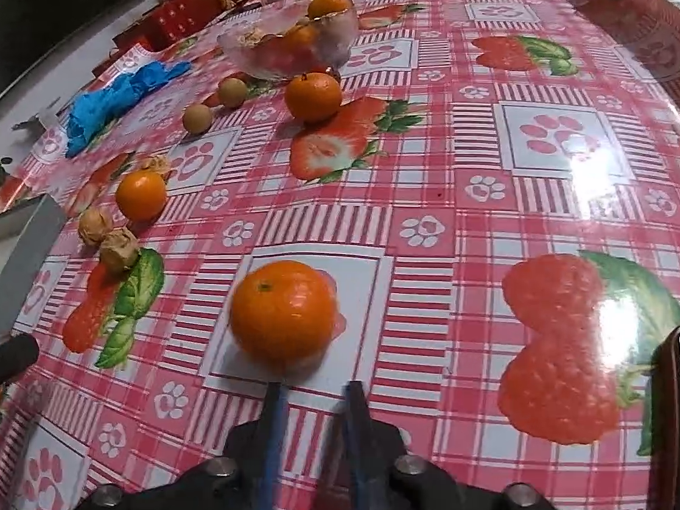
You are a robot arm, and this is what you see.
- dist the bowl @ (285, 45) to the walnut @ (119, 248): 19.8 cm.
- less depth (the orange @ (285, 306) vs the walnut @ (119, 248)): The orange.
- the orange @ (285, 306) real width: 3.7 cm.
